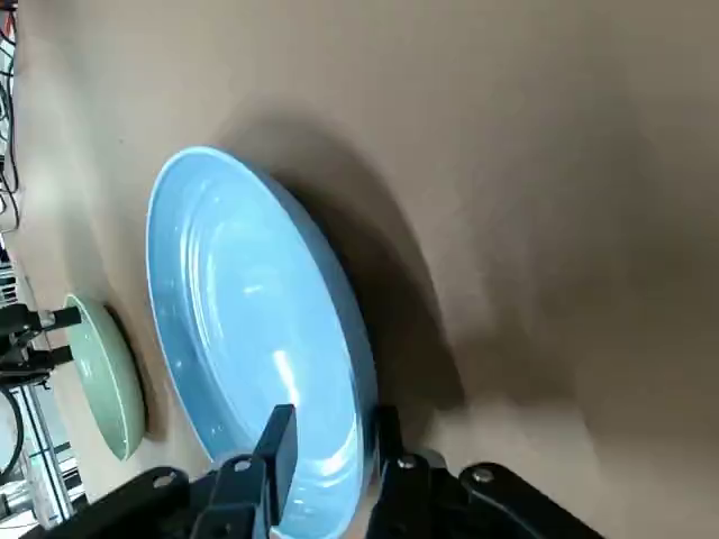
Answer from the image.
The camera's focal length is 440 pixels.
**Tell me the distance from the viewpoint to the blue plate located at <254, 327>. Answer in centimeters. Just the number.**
22.0

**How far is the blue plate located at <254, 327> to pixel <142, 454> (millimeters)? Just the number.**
381

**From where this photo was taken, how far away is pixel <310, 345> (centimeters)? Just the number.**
19.0

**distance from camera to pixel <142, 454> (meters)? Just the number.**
0.492

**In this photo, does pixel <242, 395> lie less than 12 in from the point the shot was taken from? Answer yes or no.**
Yes.

